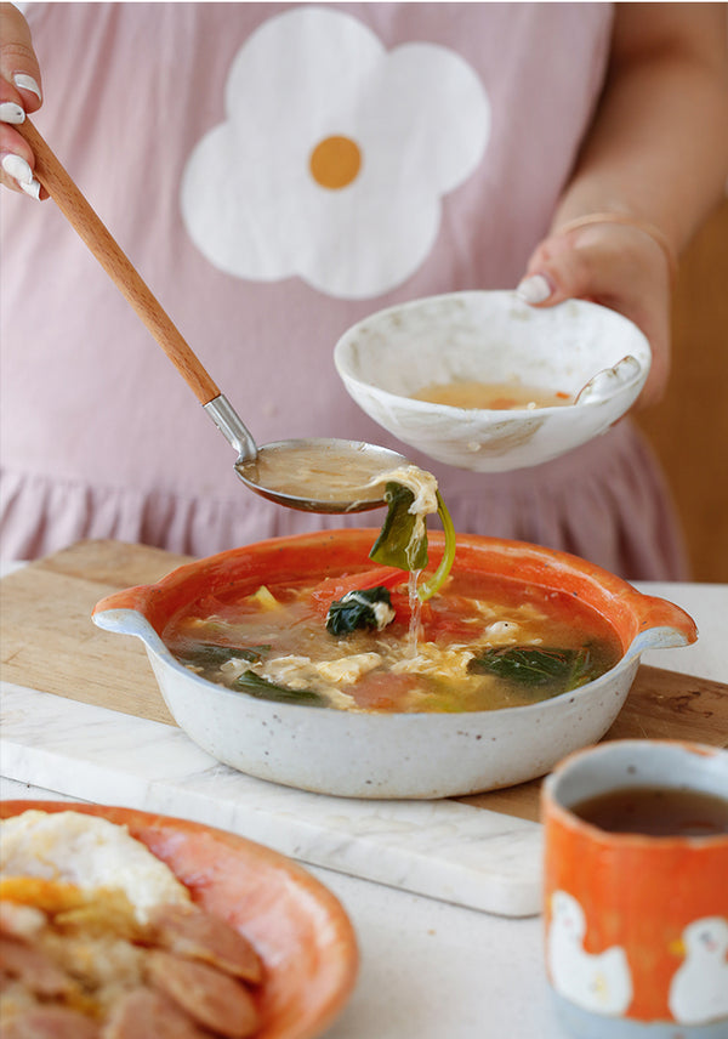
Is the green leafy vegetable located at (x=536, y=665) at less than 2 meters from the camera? yes
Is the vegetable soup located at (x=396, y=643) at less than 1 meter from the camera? yes
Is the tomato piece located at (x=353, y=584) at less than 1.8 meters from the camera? yes
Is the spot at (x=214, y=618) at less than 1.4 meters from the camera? yes
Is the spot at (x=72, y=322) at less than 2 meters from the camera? yes
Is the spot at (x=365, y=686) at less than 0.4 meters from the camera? no
